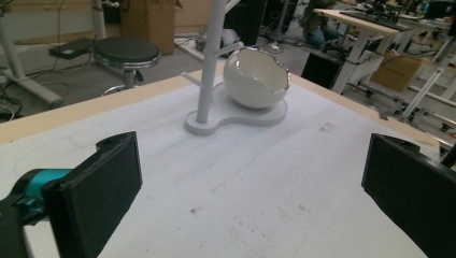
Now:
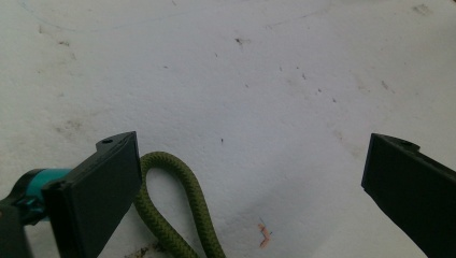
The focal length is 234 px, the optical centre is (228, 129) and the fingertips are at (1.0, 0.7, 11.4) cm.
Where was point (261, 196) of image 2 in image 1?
out of view
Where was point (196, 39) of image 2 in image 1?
[164, 220]
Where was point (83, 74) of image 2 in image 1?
out of view
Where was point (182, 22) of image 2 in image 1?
[155, 210]
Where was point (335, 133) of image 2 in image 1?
out of view
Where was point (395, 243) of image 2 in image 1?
out of view
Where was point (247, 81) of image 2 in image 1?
[201, 242]
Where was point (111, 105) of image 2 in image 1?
out of view
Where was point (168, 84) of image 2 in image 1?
out of view
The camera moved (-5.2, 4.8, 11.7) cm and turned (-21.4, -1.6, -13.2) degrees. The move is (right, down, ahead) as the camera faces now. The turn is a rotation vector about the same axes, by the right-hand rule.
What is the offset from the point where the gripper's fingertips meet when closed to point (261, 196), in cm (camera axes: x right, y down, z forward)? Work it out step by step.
Match in image 1: out of view, so can't triangulate
Estimated depth ≈ 12.6 cm
Right of the camera = (x - centre x) × depth / focal length = (261 - 228) × 12.6 / 234 = 1.8 cm
Down from the camera = (y - centre y) × depth / focal length = (196 - 129) × 12.6 / 234 = 3.6 cm
From the fingertips = (right, down, depth) - fingertips = (1.8, 3.6, 12.6) - (1.0, 0.7, 11.4) = (0.8, 2.9, 1.2) cm
If I closed now, would that point be between the fingertips? no
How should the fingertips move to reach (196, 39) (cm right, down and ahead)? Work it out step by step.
Match in image 1: (164, 220)
Lens distortion: small
Corrected for the turn = (164, 220) rotated by (21.4, 1.6, 13.2) degrees = (166, 114)
Shift in y = 114 - 39 = 75 px
Pixels from centre = 114 - 129 = -15 px
Depth = (focal length × move down - pixels from centre × move ahead) / shift = (234 × 4.8 - (-15) × 11.7) / 75 = (1123.2 - (-175.5)) / 75 = 1298.7 / 75 = 17.3 cm
Right of the camera = (x - centre x) × depth / focal length = (196 - 228) × 17.3 / 234 = -2.4 cm
Down from the camera = (y - centre y) × depth / focal length = (39 - 129) × 17.3 / 234 = -6.7 cm
From the fingertips = (right, down, depth) - fingertips = (-2.4, -6.7, 17.3) - (1.0, 0.7, 11.4) = (-3.4, -7.4, 5.9) cm
If I closed now, would that point be between the fingertips? no
